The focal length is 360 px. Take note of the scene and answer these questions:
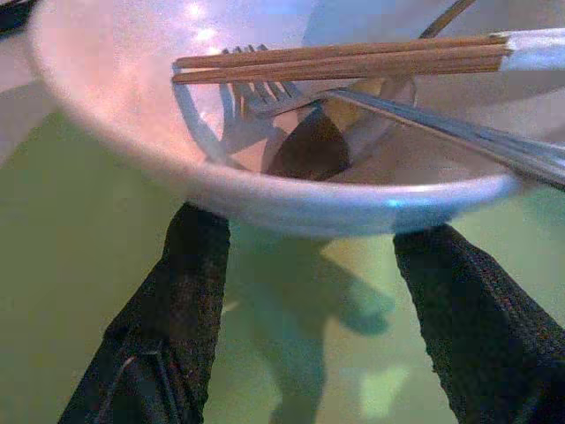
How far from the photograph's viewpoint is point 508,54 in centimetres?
6.4

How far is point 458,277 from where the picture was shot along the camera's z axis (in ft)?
0.236

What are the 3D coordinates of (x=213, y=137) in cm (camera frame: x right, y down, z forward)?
(-2.6, -2.8, 12.8)

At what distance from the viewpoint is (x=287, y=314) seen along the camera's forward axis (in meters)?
0.115

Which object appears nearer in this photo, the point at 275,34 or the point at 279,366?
the point at 279,366

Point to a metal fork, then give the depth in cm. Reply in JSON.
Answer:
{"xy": [265, 94], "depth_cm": 13.0}

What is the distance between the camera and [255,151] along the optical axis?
0.430 feet

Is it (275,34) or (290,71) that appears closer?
(290,71)

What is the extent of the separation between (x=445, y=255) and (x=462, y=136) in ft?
0.082

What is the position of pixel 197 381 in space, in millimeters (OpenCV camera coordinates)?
(-17, 31, 67)

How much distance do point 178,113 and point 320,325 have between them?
84 millimetres

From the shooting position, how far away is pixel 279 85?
0.419 feet

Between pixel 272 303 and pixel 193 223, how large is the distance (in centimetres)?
4.6

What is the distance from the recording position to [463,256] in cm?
7.3

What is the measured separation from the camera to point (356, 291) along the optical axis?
0.397ft

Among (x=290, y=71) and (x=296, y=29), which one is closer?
(x=290, y=71)

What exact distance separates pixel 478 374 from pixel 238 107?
0.109 metres

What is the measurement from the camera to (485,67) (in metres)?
0.067
